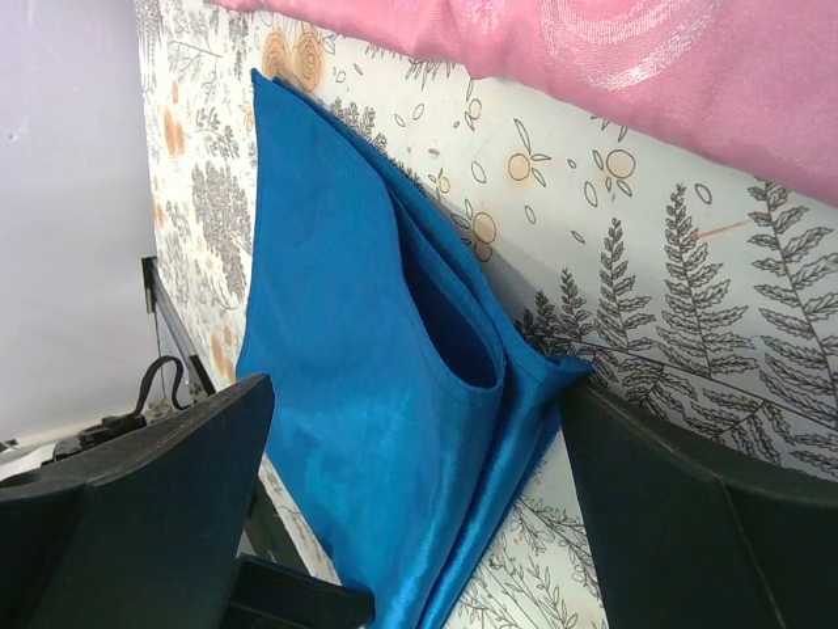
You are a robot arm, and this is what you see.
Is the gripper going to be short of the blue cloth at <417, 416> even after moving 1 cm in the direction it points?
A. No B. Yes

B. Yes

